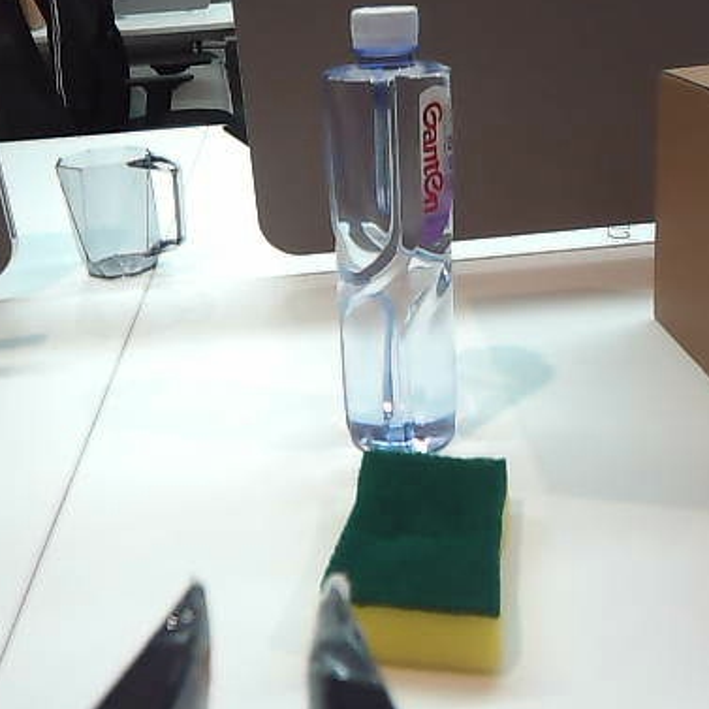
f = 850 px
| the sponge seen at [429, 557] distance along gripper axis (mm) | 185 |
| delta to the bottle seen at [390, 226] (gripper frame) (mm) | 27 right, 100 down, 311 forward |
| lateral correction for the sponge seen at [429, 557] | right |
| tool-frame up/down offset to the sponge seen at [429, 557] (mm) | 189 down |
